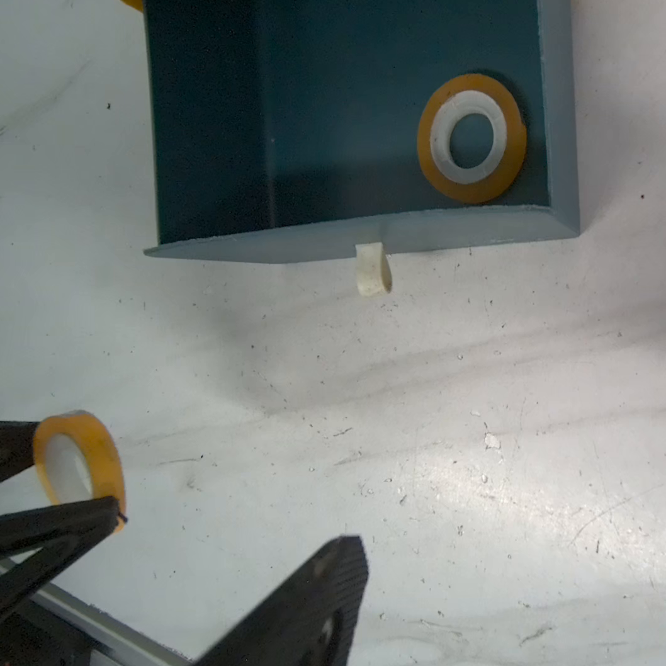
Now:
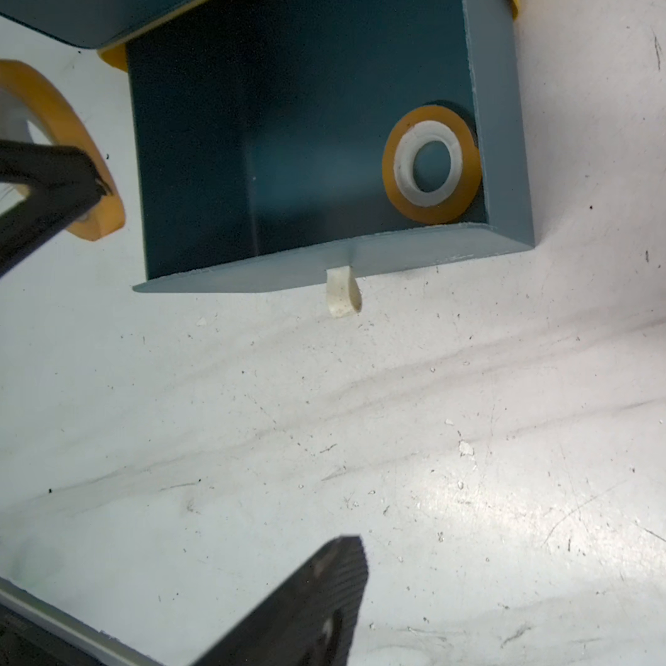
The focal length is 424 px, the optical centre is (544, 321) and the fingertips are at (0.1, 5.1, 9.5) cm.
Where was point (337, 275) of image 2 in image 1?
[367, 252]
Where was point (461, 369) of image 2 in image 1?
[491, 358]
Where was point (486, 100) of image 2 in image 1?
[553, 72]
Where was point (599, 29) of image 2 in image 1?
[663, 4]
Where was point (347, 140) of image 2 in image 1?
[378, 106]
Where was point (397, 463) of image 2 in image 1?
[417, 452]
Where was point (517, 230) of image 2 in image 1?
[568, 216]
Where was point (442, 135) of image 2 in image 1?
[485, 107]
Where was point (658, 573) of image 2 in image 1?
out of view
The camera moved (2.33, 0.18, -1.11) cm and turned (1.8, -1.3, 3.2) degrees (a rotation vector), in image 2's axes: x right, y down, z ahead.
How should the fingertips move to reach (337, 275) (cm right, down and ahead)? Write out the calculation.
In image 1: (367, 252)
Lens distortion: small
With the camera's turn undone = (367, 252) rotated by (-1.8, 1.3, -3.2) degrees = (376, 276)
Parallax in x = 376 − 337 = 39 px
Pixels from centre = 376 − 544 = -168 px
Depth = (focal length × move right − pixels from centre × move ahead) ÷ parallax = (424 × 2.33 − (-168) × (-1.11)) ÷ 39 = (987.92 − 186.48) ÷ 39 = 801.44 ÷ 39 = 20.5 cm
Right of the camera = (x − centre x) × depth ÷ focal length = (337 − 544) × 20.5 ÷ 424 = -10.0 cm
Down from the camera = (y − centre y) × depth ÷ focal length = (275 − 321) × 20.5 ÷ 424 = -2.2 cm
Offset = (right, down, depth) − fingertips = (-10.0, -2.2, 20.5) − (0.1, 5.1, 9.5) = (-10.1, -7.3, 11.0) cm
Between the fingers? no
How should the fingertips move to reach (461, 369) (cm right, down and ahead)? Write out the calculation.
In image 1: (491, 358)
Lens distortion: small
With the camera's turn undone = (491, 358) rotated by (-1.8, 1.3, -3.2) degrees = (503, 374)
Parallax in x = 503 − 461 = 42 px
Pixels from centre = 503 − 544 = -41 px
Depth = (focal length × move right − pixels from centre × move ahead) ÷ parallax = (424 × 2.33 − (-41) × (-1.11)) ÷ 42 = (987.92 − 45.51) ÷ 42 = 942.41 ÷ 42 = 22.4 cm
Right of the camera = (x − centre x) × depth ÷ focal length = (461 − 544) × 22.4 ÷ 424 = -4.4 cm
Down from the camera = (y − centre y) × depth ÷ focal length = (369 − 321) × 22.4 ÷ 424 = 2.5 cm
Offset = (right, down, depth) − fingertips = (-4.4, 2.5, 22.4) − (0.1, 5.1, 9.5) = (-4.5, -2.6, 12.9) cm
Between the fingers? no
